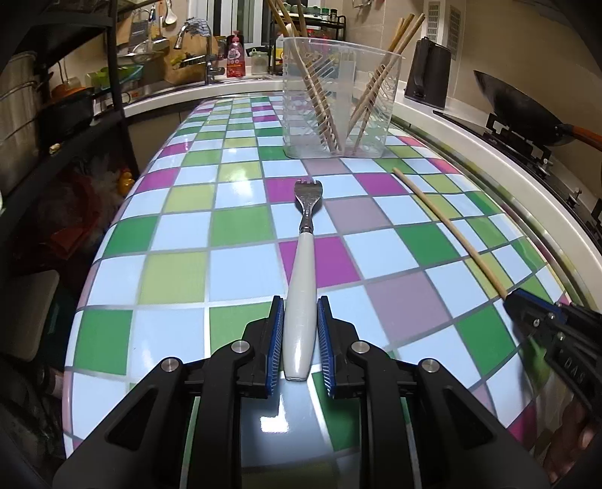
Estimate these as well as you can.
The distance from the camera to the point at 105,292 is 11.8 centimeters.
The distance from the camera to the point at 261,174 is 24.1 centimeters.
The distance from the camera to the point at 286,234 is 17.6 centimeters.
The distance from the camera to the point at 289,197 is 21.1 centimeters.
